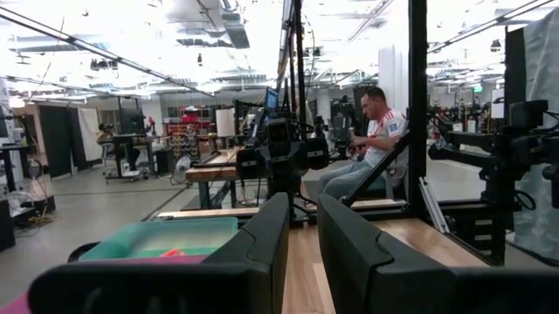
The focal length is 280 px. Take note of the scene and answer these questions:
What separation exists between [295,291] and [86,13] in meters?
4.997

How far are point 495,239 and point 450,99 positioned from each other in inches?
184.83

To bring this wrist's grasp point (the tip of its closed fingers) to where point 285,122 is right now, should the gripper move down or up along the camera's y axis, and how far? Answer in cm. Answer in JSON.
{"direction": "up", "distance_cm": 9.7}

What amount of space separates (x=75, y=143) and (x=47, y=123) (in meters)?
0.674

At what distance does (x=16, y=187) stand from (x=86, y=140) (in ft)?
6.060

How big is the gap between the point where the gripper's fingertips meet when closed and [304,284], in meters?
0.410

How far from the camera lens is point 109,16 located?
4063 mm

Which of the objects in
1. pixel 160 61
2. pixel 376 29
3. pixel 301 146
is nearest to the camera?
pixel 301 146

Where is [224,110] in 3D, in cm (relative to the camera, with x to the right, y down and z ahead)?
(-57.9, -50.0, 285.5)

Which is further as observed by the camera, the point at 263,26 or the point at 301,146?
the point at 263,26

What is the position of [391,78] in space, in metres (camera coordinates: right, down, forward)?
(1.674, -1.230, 4.281)

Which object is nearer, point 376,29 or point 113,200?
point 113,200

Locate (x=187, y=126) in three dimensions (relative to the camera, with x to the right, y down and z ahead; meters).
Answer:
(-1.727, -0.605, 5.187)

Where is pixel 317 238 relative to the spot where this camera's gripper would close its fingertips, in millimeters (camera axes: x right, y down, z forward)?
(73, 162, 540)

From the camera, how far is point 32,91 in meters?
4.856

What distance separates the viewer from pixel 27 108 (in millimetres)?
4415

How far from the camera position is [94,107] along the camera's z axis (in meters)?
5.503

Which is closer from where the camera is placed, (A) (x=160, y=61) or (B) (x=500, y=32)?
(B) (x=500, y=32)

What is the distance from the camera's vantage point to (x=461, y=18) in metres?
4.178

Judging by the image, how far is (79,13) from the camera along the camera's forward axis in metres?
3.978

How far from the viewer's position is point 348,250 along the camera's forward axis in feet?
0.242

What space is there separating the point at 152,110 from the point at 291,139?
18.506 ft

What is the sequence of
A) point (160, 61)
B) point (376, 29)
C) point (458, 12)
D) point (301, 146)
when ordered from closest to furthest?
point (301, 146)
point (458, 12)
point (376, 29)
point (160, 61)

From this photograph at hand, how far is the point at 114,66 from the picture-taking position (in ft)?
16.696

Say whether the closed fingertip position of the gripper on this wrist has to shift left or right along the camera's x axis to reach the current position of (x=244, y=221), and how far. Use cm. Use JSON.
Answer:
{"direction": "left", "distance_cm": 11.2}

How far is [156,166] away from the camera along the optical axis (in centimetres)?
556.0

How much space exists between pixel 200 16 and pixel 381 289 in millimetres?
4690
